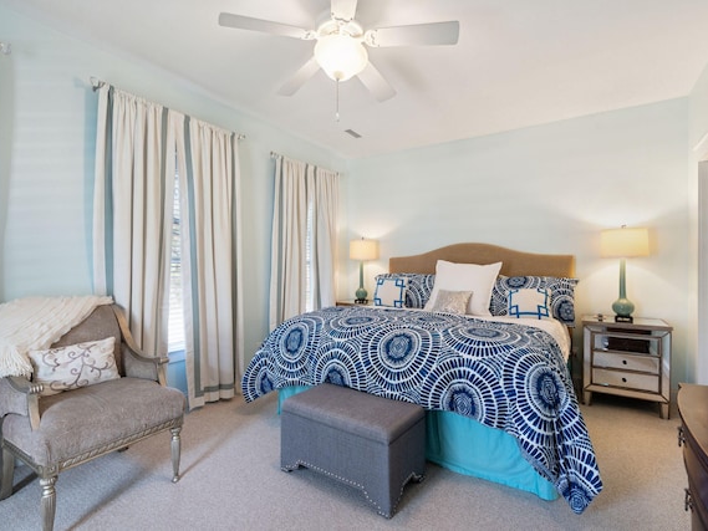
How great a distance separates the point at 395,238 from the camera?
191 inches

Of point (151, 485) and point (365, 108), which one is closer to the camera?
point (151, 485)

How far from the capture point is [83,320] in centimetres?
226

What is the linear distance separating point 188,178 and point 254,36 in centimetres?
126

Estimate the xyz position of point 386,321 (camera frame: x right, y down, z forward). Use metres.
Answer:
(0.23, 0.40, 2.63)

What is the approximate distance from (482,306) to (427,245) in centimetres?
129

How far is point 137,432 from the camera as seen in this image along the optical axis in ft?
6.24

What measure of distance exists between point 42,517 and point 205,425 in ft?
4.11

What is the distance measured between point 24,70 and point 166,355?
6.78 feet

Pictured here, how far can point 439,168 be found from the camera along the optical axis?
178 inches

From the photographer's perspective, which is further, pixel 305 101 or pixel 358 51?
pixel 305 101

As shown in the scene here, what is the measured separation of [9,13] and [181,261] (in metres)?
1.81

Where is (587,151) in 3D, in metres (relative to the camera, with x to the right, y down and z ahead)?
(2.31, -1.13, 3.68)

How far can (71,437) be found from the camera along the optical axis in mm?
1665

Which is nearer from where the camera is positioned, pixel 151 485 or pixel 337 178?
pixel 151 485

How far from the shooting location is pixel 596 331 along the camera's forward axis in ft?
10.4

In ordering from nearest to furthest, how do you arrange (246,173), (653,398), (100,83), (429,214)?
(100,83)
(653,398)
(246,173)
(429,214)

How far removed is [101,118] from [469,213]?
359 cm

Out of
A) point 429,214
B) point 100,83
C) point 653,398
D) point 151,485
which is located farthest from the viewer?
point 429,214

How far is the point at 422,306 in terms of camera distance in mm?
4013

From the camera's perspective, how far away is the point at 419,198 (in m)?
4.68

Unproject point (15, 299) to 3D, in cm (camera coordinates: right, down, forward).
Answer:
(-200, 20, 217)

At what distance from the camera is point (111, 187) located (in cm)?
257
